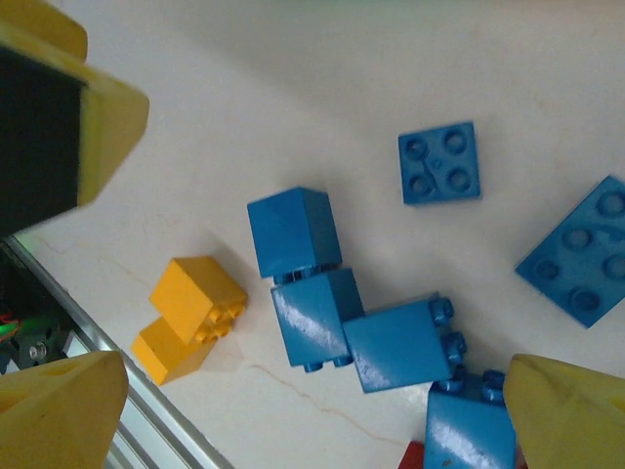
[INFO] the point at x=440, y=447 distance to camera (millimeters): 150
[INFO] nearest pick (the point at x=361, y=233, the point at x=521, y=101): point at x=521, y=101
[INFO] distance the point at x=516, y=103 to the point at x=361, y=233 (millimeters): 91
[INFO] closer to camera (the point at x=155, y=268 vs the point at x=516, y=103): point at x=516, y=103
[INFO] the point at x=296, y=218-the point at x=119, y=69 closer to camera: point at x=296, y=218
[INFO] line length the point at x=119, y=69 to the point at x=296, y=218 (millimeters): 210
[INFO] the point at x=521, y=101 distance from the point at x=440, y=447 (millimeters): 149
